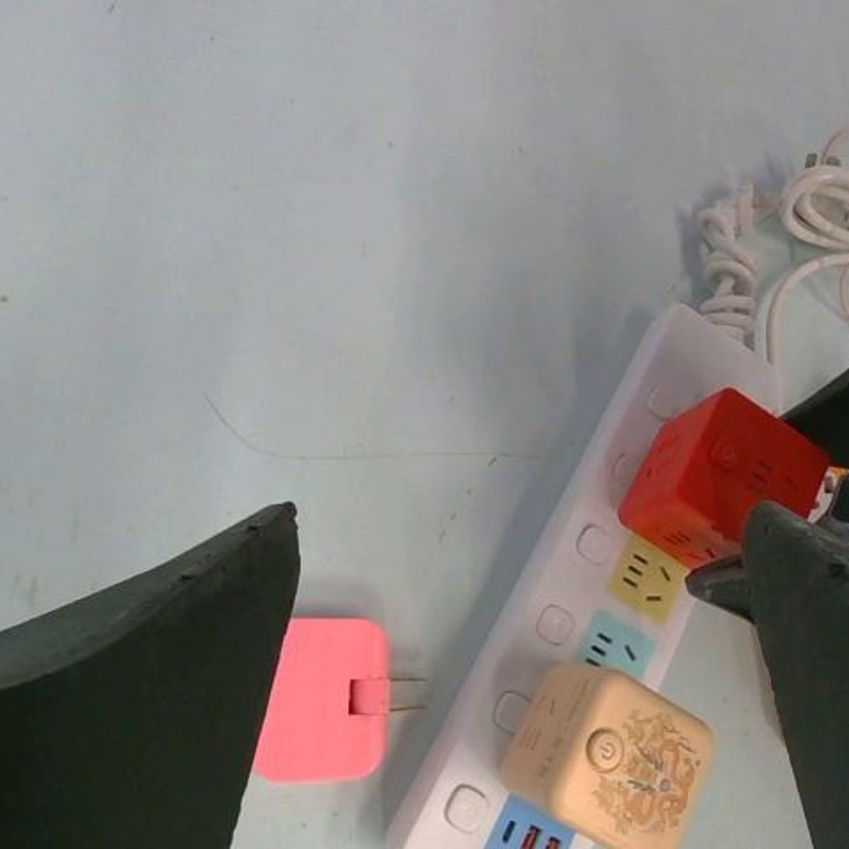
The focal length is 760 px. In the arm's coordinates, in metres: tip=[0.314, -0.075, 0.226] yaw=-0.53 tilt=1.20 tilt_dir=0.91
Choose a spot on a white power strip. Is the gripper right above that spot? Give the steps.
White power strip: pixel (596, 605)
Where the gripper would land: (373, 605)
Error right in the picture ≈ 0.099 m
Error up in the picture ≈ 0.000 m
Picture right, in the arm's axes = (cos(yaw), sin(yaw)) = (cos(-0.53), sin(-0.53)) = (0.863, -0.506)
Picture up, in the arm's axes = (-sin(yaw), cos(yaw)) = (0.506, 0.863)
Move = error right * picture right + error up * picture up = 0.099 * (0.863, -0.506) + 0.000 * (0.506, 0.863) = (0.085, -0.050) m
Target = tip + move = (0.314, -0.075) + (0.085, -0.050) = (0.399, -0.125) m
Distance to move = sqrt(0.085^2 + (-0.050)^2) = 0.099 m
Lined up (within 0.02 m)? 0.099 >= 0.02, so no
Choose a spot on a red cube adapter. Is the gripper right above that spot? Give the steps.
Red cube adapter: pixel (727, 460)
Where the gripper would land: (373, 605)
Error right in the picture ≈ 0.132 m
Error up in the picture ≈ 0.055 m
Picture right, in the arm's axes = (cos(yaw), sin(yaw)) = (cos(-0.53), sin(-0.53)) = (0.863, -0.506)
Picture up, in the arm's axes = (-sin(yaw), cos(yaw)) = (0.506, 0.863)
Move = error right * picture right + error up * picture up = 0.132 * (0.863, -0.506) + 0.055 * (0.506, 0.863) = (0.142, -0.019) m
Target = tip + move = (0.314, -0.075) + (0.142, -0.019) = (0.456, -0.094) m
Distance to move = sqrt(0.142^2 + (-0.019)^2) = 0.143 m
Lined up (within 0.02 m)? 0.143 >= 0.02, so no
